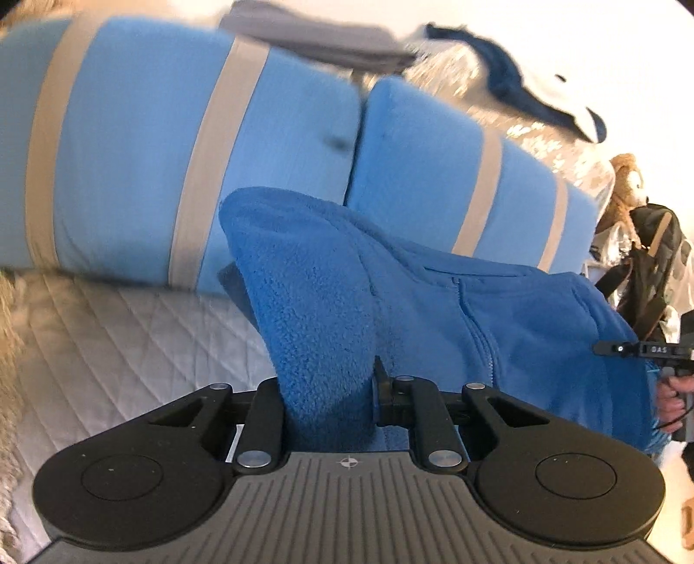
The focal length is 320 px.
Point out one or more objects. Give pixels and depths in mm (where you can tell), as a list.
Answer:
- black backpack (654, 268)
- plush toy (625, 181)
- white quilted bedspread (109, 347): 285 mm
- blue fleece zip jacket (433, 304)

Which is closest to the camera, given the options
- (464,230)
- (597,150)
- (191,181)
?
(191,181)

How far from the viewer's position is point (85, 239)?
266 mm

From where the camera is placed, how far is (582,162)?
1.873 ft

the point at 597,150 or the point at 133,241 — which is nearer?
the point at 133,241

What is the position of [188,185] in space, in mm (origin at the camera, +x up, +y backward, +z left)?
(111, -294, 168)

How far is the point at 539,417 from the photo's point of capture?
6.8 centimetres

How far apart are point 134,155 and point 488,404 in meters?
0.352

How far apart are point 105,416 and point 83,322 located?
0.124 meters

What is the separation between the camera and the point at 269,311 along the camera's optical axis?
0.343 feet

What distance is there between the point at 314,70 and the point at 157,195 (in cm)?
23.5

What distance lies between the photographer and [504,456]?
0.180 ft

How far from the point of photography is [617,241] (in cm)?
58.0

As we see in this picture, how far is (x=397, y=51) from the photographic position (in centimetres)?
38.7

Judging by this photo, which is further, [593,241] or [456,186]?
[593,241]

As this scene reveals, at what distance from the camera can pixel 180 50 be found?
8.91 inches

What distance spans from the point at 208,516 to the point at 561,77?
99.5 centimetres

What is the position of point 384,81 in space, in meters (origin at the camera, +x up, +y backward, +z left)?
(0.289, -0.371, -0.051)
